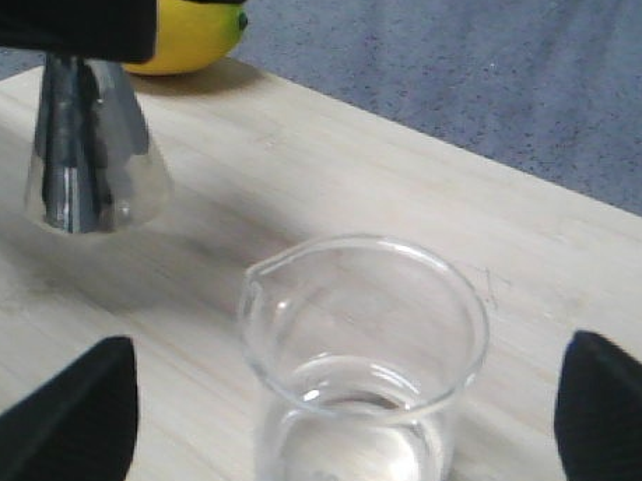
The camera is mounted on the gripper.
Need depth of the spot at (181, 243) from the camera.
24.3 centimetres.

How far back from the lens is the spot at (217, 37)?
31.3 centimetres.

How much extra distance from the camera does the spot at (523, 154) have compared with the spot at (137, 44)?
18.8 centimetres.

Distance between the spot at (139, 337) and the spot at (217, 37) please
16.0 centimetres.

